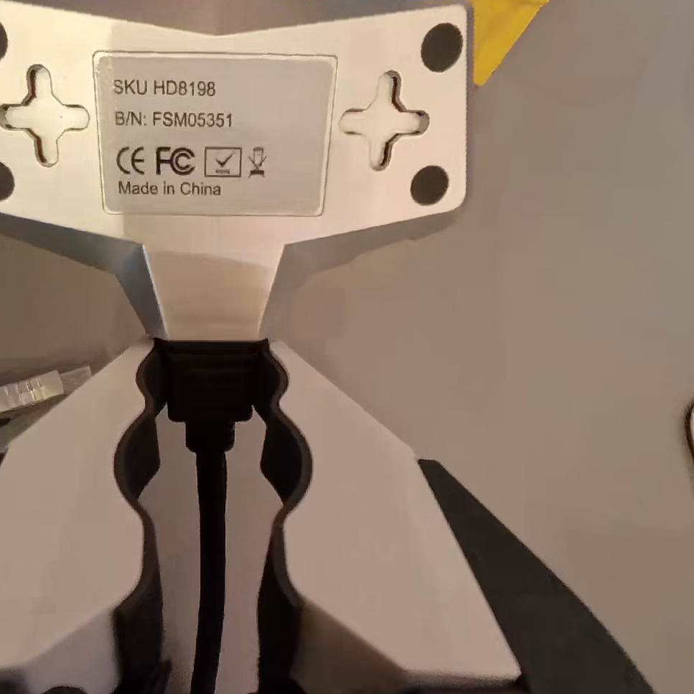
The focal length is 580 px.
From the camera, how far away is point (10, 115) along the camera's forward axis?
0.10m

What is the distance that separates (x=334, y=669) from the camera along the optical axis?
2.63 inches

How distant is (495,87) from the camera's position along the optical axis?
0.38 m

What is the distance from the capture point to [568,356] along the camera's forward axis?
0.29m

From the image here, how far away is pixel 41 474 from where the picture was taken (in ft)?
0.26

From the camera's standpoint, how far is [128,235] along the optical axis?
0.11 meters

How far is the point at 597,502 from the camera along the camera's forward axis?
0.26 m
